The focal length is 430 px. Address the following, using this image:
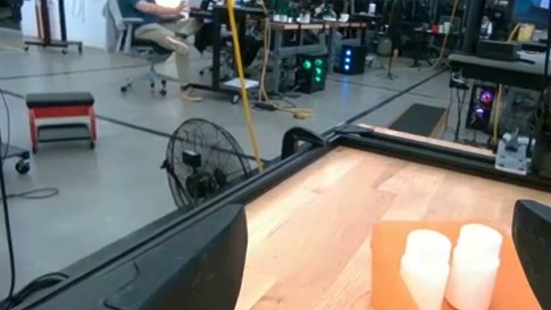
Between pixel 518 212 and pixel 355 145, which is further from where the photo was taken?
pixel 355 145

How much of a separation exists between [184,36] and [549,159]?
4.461 meters

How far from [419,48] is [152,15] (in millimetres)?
3181

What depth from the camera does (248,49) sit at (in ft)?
15.435

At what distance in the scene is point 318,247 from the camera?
0.468 meters

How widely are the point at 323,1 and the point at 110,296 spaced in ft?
17.624

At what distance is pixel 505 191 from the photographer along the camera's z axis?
626mm

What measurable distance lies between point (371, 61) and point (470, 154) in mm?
5108

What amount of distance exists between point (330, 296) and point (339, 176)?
11.23 inches

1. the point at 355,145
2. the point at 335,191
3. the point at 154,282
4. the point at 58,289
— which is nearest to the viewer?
the point at 154,282

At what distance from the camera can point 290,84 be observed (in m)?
5.005

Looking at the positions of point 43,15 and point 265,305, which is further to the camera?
point 43,15

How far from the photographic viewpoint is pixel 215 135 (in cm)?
189.0

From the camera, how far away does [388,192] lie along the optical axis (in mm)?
607

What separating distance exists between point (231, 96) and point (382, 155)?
4.096 meters

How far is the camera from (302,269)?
1.404ft

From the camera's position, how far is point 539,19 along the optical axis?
108.6cm

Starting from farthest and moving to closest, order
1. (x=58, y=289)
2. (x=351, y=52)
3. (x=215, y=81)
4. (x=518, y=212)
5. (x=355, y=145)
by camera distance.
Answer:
(x=351, y=52)
(x=215, y=81)
(x=355, y=145)
(x=58, y=289)
(x=518, y=212)

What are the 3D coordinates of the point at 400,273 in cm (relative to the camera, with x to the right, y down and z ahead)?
(10.2, 9.6, 34.0)

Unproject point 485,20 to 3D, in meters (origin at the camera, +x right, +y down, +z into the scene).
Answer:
(0.659, -0.423, 1.255)

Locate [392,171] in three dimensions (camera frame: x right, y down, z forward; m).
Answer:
(0.193, 0.027, 0.687)

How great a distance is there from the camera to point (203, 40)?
4842 mm
